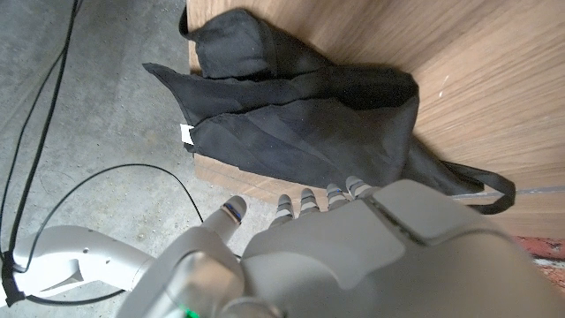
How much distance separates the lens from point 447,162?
0.265 m

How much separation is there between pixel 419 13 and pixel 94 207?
0.971 metres

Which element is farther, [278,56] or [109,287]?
[109,287]

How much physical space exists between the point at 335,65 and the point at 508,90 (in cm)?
13.6

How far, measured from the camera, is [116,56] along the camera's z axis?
819 mm

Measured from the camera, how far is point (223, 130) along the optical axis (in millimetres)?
313

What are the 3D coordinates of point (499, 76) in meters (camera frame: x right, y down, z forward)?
(0.167, -0.061, 0.149)

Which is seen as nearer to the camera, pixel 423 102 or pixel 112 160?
pixel 423 102

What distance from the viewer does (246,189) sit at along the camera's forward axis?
2.540 feet

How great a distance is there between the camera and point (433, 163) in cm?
25.0

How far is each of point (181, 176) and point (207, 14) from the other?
758mm

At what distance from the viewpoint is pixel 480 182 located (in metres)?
0.278

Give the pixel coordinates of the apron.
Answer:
(291,110)

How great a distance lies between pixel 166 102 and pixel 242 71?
2.679ft

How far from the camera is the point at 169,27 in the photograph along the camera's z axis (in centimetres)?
92.1

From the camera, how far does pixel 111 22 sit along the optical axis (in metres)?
0.834

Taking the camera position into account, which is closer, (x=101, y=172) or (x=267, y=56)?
(x=267, y=56)

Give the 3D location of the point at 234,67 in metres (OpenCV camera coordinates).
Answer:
(-0.043, -0.087, 0.191)
